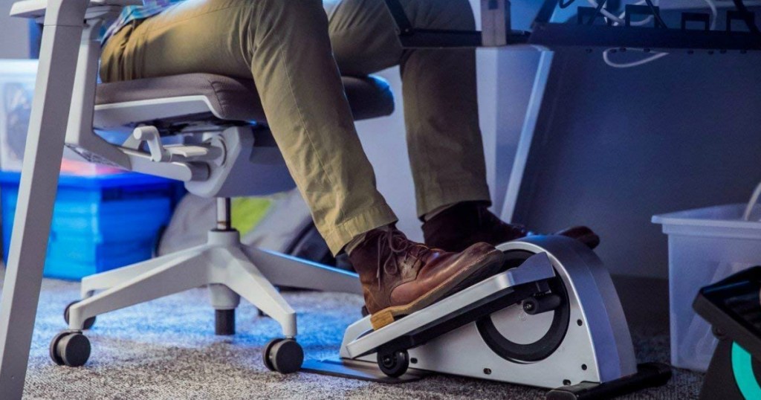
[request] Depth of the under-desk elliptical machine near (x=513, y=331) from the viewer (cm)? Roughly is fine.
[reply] Maybe 238 cm.
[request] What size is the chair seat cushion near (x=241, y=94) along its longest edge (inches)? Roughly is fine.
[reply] Maybe 21 in.
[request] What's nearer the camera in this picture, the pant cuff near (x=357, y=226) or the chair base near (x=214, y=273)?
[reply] The pant cuff is the nearer one.
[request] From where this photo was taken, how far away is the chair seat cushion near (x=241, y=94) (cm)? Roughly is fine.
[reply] 250 cm, roughly.
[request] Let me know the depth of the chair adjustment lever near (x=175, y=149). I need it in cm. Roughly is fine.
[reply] It's about 264 cm away.
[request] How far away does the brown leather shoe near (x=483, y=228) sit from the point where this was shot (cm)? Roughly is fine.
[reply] It's 262 cm away.
